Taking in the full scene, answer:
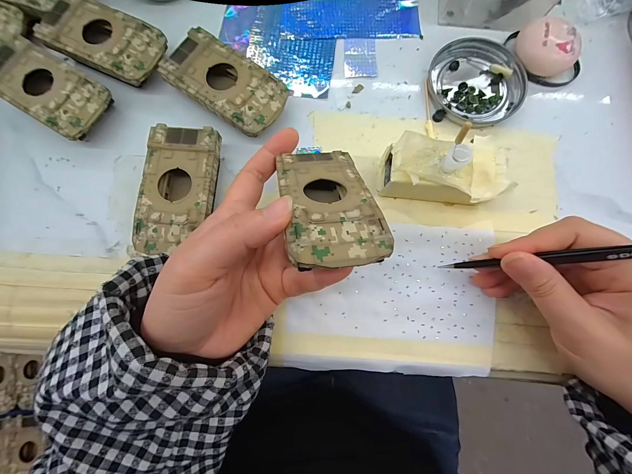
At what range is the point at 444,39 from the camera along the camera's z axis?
0.795ft

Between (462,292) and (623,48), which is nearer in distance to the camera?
(462,292)

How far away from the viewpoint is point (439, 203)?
21.7 cm

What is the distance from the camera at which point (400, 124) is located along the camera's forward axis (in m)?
0.230

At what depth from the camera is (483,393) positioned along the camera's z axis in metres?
0.924

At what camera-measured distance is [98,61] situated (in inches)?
8.44

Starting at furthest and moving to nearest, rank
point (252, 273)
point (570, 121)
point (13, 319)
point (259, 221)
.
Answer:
1. point (570, 121)
2. point (13, 319)
3. point (252, 273)
4. point (259, 221)

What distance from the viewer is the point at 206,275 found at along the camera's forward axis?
125 millimetres

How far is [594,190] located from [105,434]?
383mm

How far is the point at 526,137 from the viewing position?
22.7 cm

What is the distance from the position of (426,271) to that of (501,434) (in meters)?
1.043

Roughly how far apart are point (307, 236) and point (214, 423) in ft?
0.477

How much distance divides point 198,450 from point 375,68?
12.54 inches

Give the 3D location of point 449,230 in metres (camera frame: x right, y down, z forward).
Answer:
(0.104, -0.005, 0.213)

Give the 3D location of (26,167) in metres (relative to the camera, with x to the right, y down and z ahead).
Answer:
(-0.235, -0.056, 0.221)

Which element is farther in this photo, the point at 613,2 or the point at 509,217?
the point at 613,2

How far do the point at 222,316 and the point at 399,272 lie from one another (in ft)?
0.421

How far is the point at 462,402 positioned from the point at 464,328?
98.2 centimetres

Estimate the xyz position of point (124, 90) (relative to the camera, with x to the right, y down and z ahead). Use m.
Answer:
(-0.163, -0.125, 0.233)

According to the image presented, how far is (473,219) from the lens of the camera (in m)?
0.214

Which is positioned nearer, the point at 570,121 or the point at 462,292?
the point at 462,292

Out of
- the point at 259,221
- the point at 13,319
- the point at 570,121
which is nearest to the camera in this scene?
the point at 259,221

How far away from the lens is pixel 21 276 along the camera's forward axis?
20.4 centimetres
